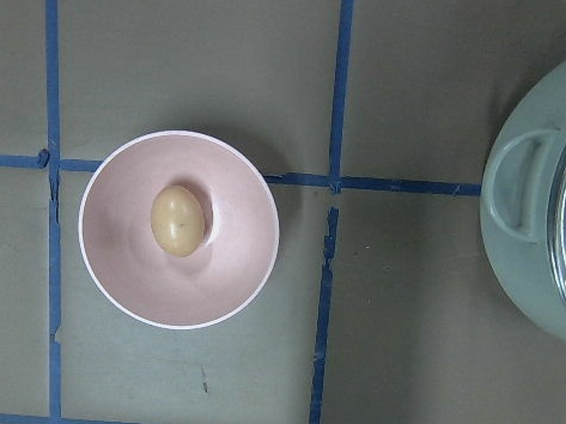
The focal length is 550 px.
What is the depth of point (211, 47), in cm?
44.7
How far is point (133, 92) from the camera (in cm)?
45.4
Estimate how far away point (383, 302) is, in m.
0.487
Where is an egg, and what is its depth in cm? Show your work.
Location: (177, 223)
Edges: (177, 185), (177, 255)
Size in the image = 255 - 185 = 70 px
Real size ≈ 5.7 cm
Distance from the camera = focal length * real size / size in the image = 550 * 5.7 / 70 = 44.8 cm
